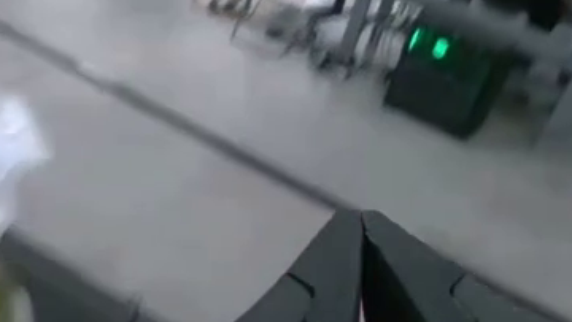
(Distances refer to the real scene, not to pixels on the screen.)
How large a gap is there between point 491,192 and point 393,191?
0.487 meters

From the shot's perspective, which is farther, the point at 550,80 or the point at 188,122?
the point at 550,80

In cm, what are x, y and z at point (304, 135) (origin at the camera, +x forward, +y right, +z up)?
(229.2, 8.5, 11.5)

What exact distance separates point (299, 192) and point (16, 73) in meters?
1.326

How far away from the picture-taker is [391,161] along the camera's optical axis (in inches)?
89.45

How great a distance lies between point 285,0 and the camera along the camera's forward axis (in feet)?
10.794

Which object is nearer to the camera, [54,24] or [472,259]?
[472,259]

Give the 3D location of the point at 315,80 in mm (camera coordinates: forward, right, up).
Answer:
(2722, 160, 431)

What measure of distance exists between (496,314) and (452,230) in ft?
6.635

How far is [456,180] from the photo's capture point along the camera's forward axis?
7.414 feet

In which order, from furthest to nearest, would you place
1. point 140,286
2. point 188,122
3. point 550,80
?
point 550,80 → point 188,122 → point 140,286

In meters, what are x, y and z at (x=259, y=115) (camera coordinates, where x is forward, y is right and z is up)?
(2.350, -0.114, 0.211)

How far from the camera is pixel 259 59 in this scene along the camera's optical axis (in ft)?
9.160

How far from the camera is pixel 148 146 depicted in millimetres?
2052

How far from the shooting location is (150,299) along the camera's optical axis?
1530 millimetres

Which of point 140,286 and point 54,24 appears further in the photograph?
point 54,24

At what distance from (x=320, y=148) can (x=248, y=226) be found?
0.570 metres

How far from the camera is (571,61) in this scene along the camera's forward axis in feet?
7.845

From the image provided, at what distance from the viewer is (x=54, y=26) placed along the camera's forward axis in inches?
102.34

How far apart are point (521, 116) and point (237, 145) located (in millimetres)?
1764

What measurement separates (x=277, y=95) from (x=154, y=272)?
3.888 feet

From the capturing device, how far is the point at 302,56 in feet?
9.568

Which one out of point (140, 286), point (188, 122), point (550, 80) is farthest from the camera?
point (550, 80)
